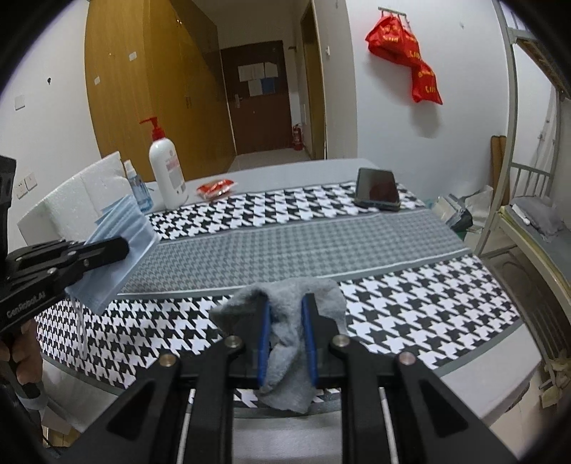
With the spot at pixel x=436, y=159 set to zero depth, the spot at pixel x=203, y=145 sits at 0.81 m.
The photo places the spot at pixel x=294, y=145 at a depth of 3.47 m.
The spot at pixel x=343, y=60 lies at a distance from the spot at pixel x=258, y=164 of about 2.19 m.
